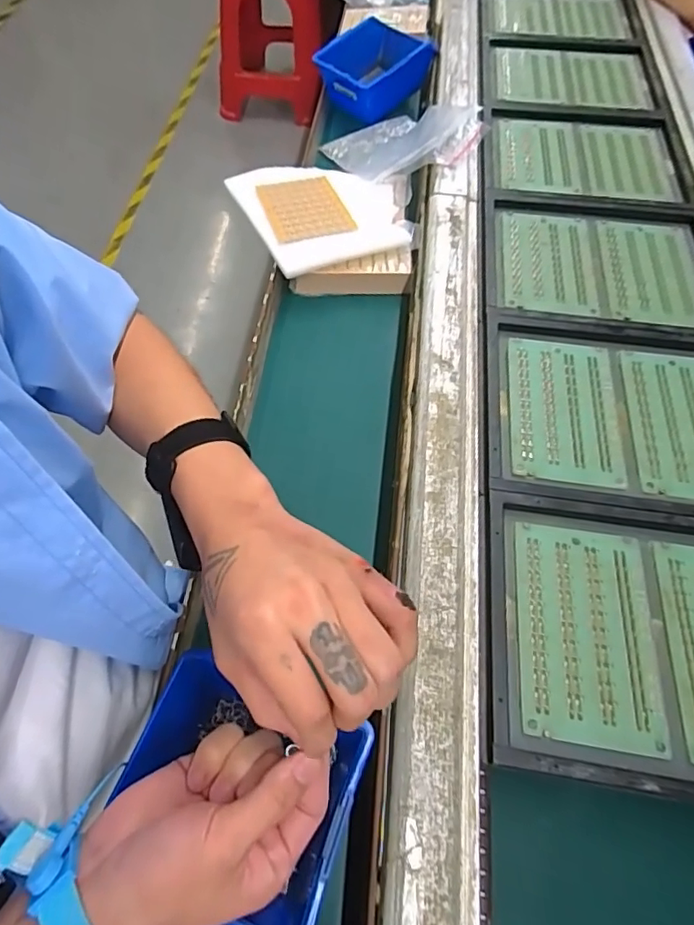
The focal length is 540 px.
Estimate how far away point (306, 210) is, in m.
0.609
